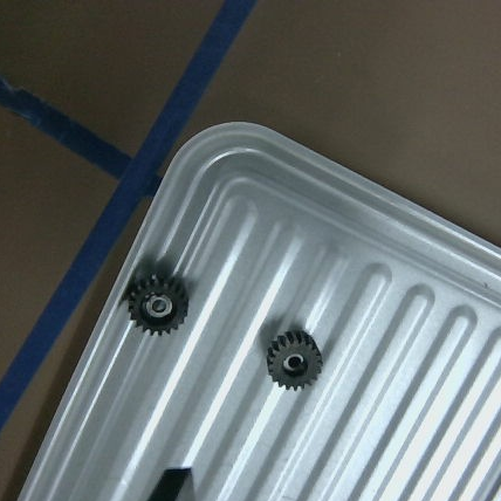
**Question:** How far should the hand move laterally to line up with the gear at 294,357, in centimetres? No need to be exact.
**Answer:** left 2 cm

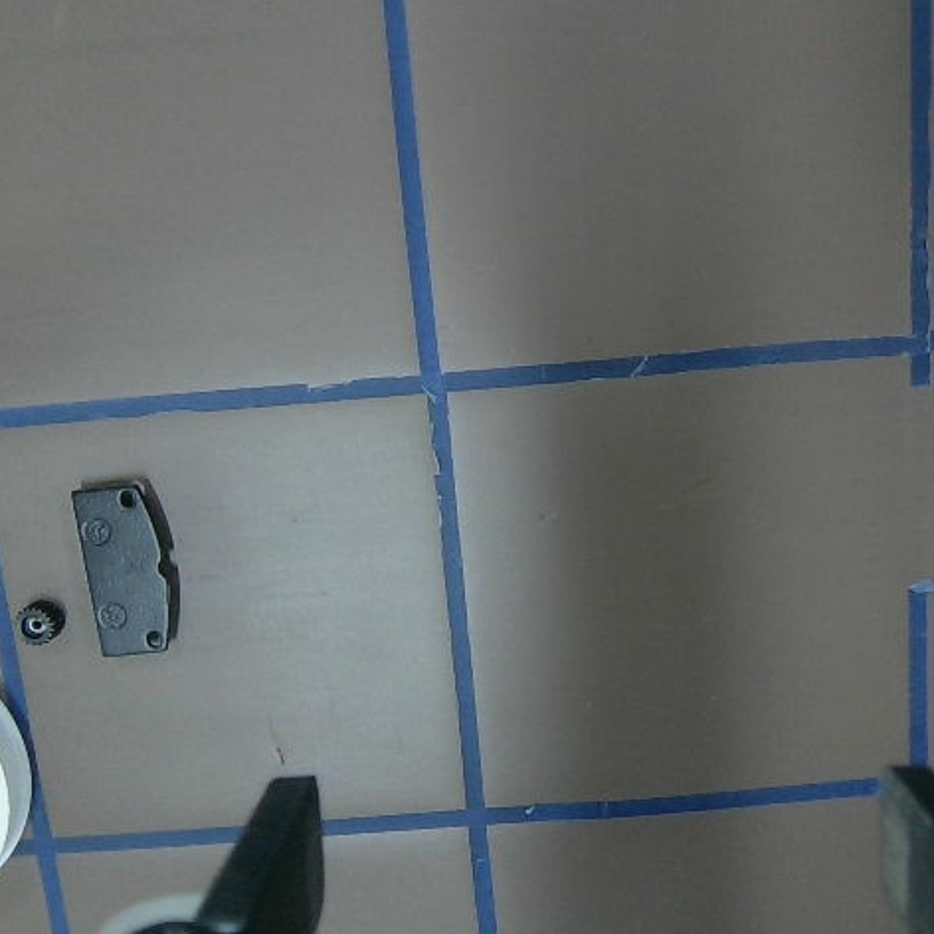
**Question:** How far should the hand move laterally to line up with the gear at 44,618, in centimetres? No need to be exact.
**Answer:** left 26 cm

